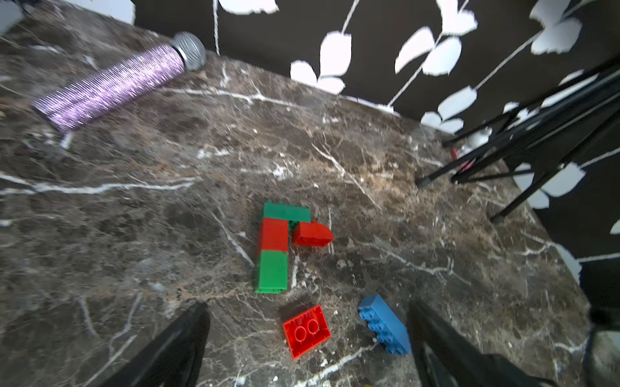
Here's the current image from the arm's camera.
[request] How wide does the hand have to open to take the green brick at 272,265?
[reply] approx. 3.5 centimeters
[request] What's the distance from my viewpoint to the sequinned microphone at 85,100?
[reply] approx. 26.0 centimeters
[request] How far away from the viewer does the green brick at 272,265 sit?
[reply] approx. 24.4 centimeters
